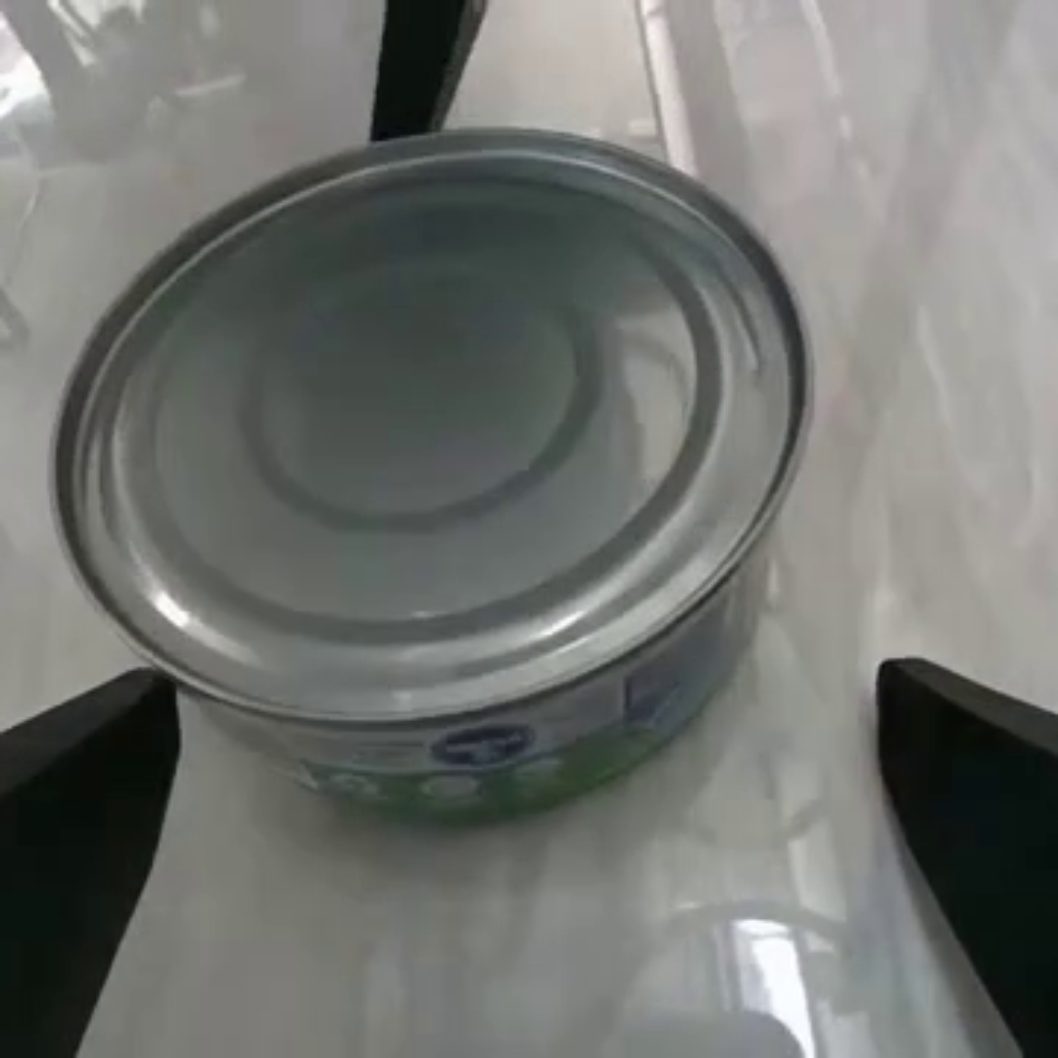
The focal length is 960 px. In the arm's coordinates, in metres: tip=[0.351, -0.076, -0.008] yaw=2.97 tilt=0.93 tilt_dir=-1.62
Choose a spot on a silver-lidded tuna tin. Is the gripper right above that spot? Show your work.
Silver-lidded tuna tin: pixel (430, 427)
Spot straight below the gripper: (531, 706)
Gap right in the picture ≈ -0.006 m
Gap up in the picture ≈ 0.015 m
Picture right, in the arm's axes = (cos(yaw), sin(yaw)) = (cos(2.97), sin(2.97)) = (-0.985, 0.171)
Picture up, in the arm's axes = (-sin(yaw), cos(yaw)) = (-0.171, -0.985)
Move = gap right × picture right + gap up × picture up = -0.006 × (-0.985, 0.171) + 0.015 × (-0.171, -0.985) = (0.003, -0.016) m
Goal = tip + move = (0.351, -0.076) + (0.003, -0.016) = (0.354, -0.092) m
Length of the move = √(0.003² + (-0.016)²) = 0.016 m
Lined up (within 0.02 m)? 0.016 < 0.02, so yes
